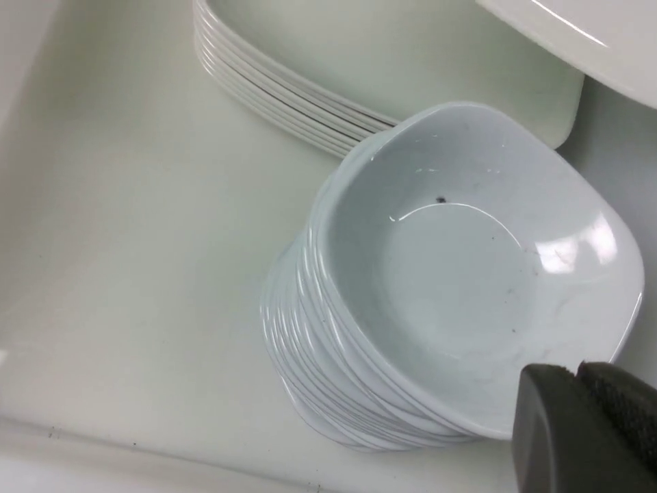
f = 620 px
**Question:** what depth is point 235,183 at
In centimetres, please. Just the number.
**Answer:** 38.4

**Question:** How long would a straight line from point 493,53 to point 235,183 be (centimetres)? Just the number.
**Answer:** 17.8

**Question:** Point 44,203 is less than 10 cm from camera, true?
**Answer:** no

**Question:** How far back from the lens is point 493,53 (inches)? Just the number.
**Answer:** 15.0

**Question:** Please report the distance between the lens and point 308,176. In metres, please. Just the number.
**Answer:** 0.398

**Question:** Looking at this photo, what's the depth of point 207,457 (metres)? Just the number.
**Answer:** 0.327

